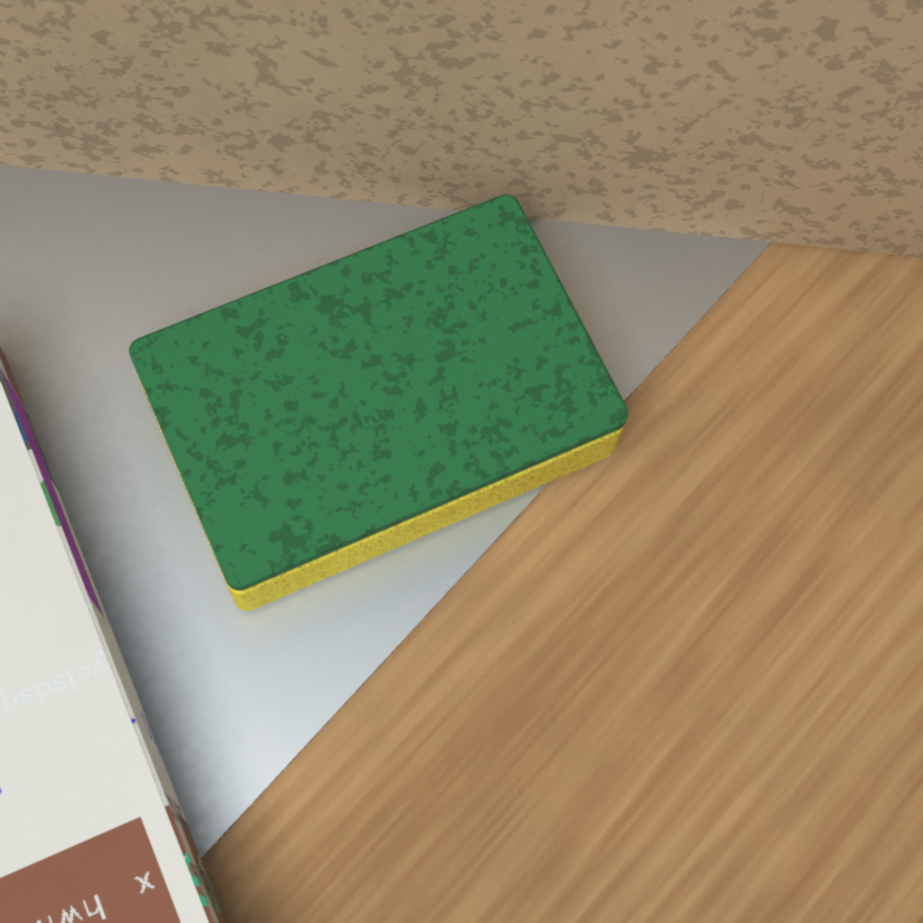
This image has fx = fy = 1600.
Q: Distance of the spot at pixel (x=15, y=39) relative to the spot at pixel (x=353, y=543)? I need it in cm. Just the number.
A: 14.5
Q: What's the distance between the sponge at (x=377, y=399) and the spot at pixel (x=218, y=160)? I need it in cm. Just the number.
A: 8.6
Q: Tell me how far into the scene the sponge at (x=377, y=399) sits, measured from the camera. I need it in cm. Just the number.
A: 39.4
